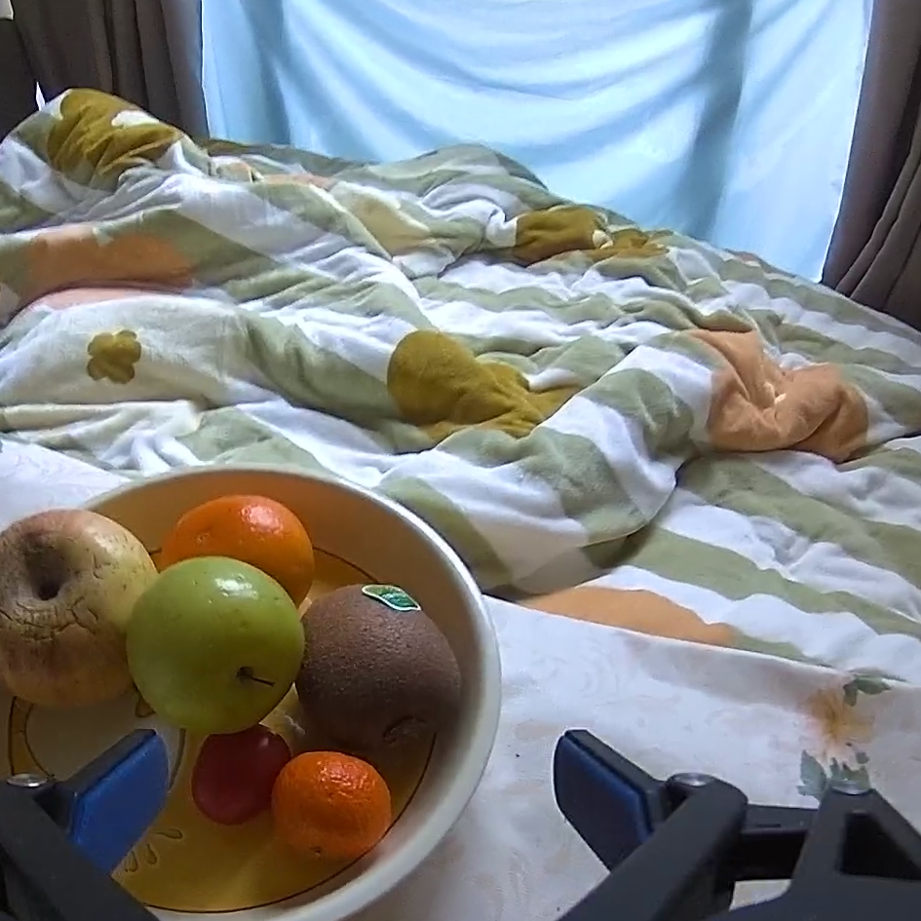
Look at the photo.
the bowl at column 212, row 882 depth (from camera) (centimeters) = 21
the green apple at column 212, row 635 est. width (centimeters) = 5
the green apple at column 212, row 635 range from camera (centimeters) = 20
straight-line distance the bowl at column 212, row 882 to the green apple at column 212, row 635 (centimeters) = 8
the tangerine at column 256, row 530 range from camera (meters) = 0.25
